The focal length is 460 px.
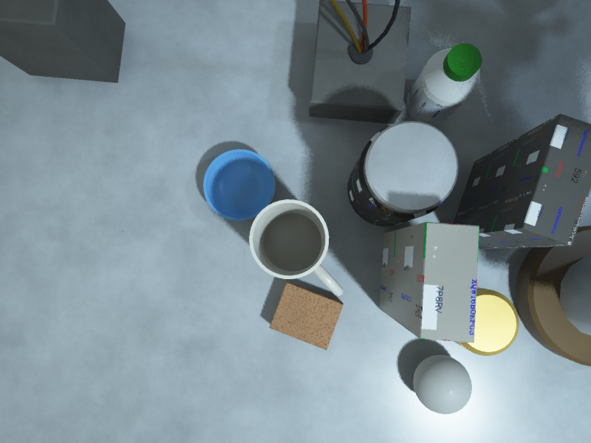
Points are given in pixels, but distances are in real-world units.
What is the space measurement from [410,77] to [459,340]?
1.038 ft

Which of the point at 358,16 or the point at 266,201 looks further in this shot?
the point at 266,201

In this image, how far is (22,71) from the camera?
532mm

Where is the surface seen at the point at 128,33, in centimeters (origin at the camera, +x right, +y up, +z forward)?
(-19.2, 21.7, 53.2)

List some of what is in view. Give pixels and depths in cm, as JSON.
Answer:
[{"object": "jar", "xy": [402, 174], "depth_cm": 37.4}, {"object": "box", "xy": [306, 315], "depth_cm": 48.0}, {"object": "ball", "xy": [442, 384], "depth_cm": 44.2}, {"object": "mug", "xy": [292, 242], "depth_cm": 50.6}]

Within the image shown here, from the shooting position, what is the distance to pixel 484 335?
367mm

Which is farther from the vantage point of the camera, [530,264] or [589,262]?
[530,264]

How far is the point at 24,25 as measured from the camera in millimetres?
400

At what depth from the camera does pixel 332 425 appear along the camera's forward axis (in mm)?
495

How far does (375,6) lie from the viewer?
18.62 inches

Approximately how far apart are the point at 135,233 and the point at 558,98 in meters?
0.496

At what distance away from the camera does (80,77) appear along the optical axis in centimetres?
51.9

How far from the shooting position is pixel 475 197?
1.516 feet

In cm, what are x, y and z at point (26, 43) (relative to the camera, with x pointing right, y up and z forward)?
(-25.5, 16.9, 43.8)

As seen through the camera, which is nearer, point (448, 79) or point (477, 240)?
point (477, 240)

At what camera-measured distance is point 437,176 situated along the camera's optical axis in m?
0.374

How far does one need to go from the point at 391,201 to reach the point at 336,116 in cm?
17.0

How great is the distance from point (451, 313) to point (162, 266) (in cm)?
31.9
